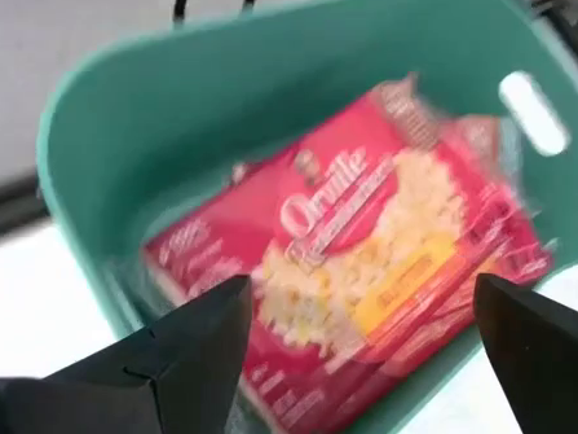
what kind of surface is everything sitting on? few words a plain white surface
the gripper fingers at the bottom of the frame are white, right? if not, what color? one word Black
dist pixel x=467, y=35 to pixel x=572, y=289? Answer in m. Just the number. 0.234
i need the depth for pixel x=208, y=257
Answer in m. Just the number. 0.188
what depth is pixel x=530, y=314 at
Answer in m. Just the number. 0.077
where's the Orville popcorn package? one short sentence It's inside the green bin.
Compute the depth of pixel x=561, y=245 in camera coordinates. Answer in m. Just the number. 0.245
